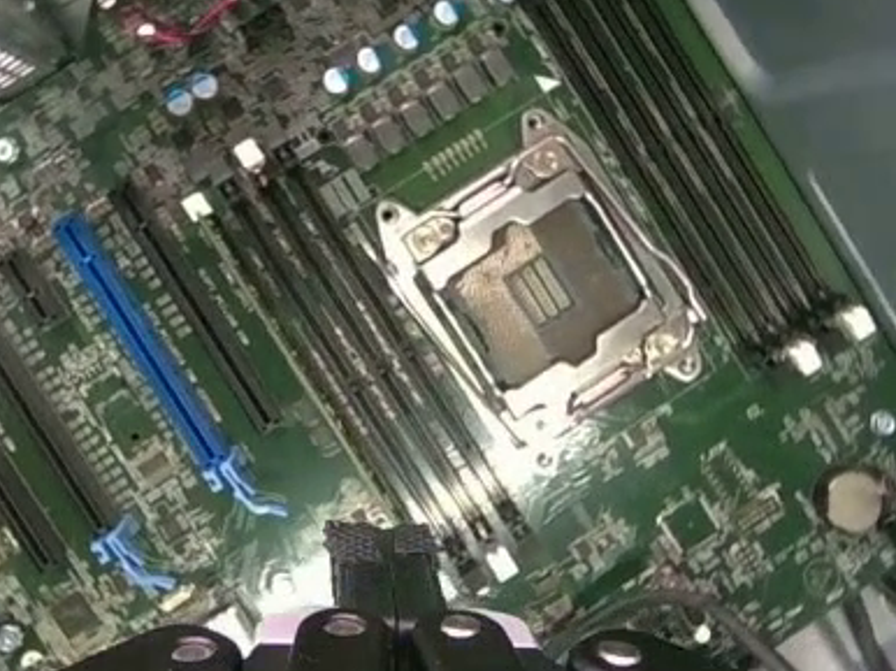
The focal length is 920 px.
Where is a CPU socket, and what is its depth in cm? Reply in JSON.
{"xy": [532, 275], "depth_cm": 29.9}
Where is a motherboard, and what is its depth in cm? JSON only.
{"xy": [444, 244], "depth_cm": 29.3}
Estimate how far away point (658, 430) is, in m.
0.30
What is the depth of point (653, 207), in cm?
29.8
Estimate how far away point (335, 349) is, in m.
0.29
